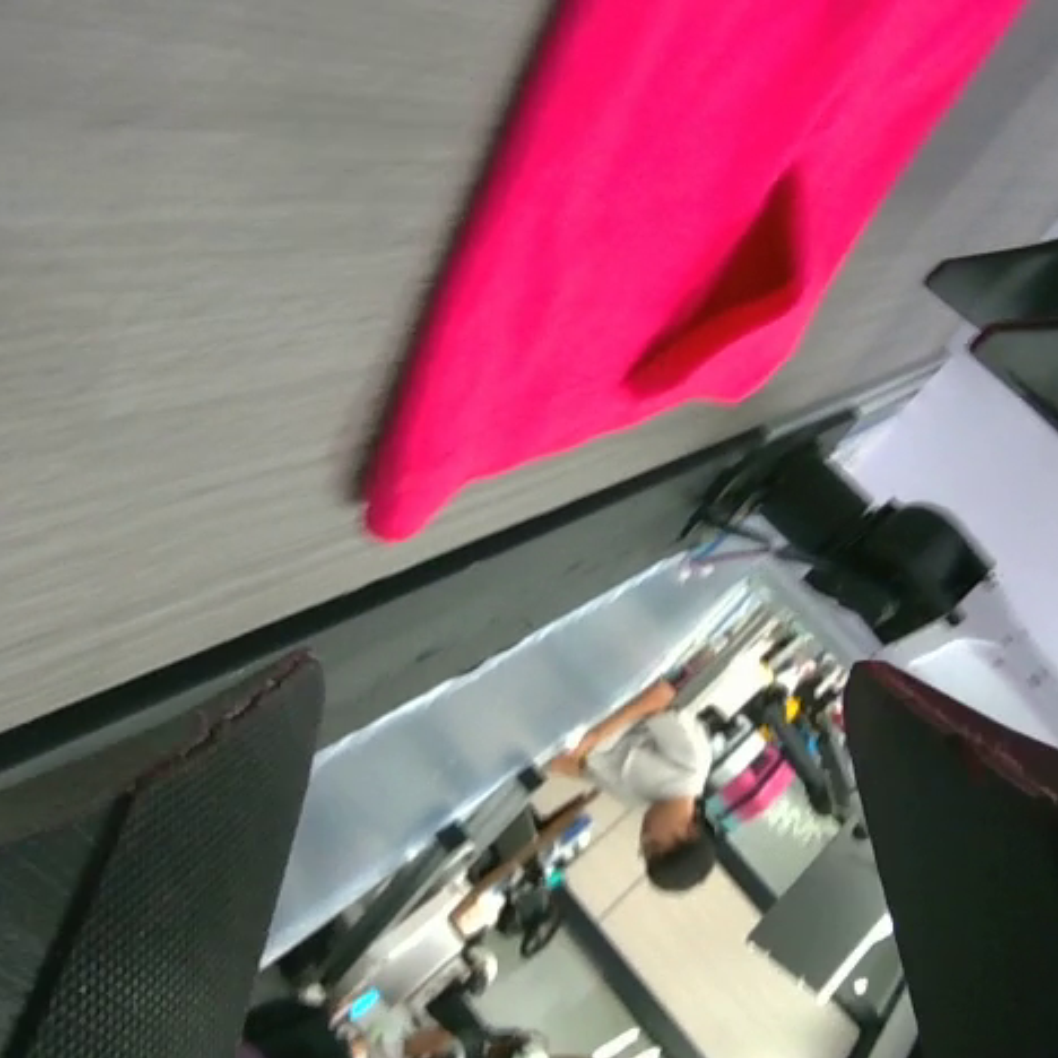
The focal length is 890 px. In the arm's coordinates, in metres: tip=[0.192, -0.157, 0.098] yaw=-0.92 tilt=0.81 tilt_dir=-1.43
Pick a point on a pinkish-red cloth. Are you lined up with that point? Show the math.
Pinkish-red cloth: at (699, 157)
Spot straight below the gripper: (275, 318)
Error right in the picture ≈ 0.111 m
Error up in the picture ≈ -0.031 m, ignoring height (the point only appears above the landing spot because of the viewpoint)
Picture right, in the arm's axes = (cos(yaw), sin(yaw)) = (cos(-0.92), sin(-0.92)) = (0.606, -0.796)
Picture up, in the arm's axes = (-sin(yaw), cos(yaw)) = (0.796, 0.606)
Move = error right · picture right + error up · picture up = 0.111 · (0.606, -0.796) + (-0.031) · (0.796, 0.606) = (0.043, -0.107) m
Goal = tip + move = (0.192, -0.157) + (0.043, -0.107) = (0.235, -0.264) m
Distance to move = √(0.043² + (-0.107)²) = 0.115 m
Lined up (within 0.02 m)? 0.115 ≥ 0.02, so no
